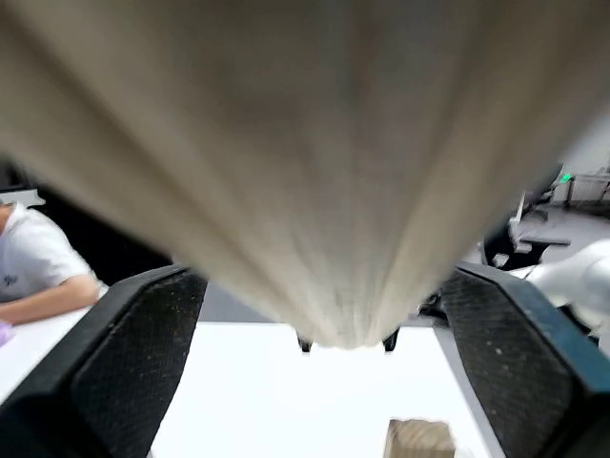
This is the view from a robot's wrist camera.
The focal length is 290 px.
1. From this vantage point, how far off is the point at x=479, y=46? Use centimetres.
It's 6.7 centimetres away.
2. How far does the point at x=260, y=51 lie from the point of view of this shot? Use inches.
I'd say 2.6 inches.
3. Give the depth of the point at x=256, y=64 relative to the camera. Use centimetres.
Around 6.8 centimetres.
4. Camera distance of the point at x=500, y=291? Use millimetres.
The camera is 64 millimetres from the point at x=500, y=291.
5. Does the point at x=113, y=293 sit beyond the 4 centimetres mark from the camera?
yes
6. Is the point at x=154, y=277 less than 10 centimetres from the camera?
yes
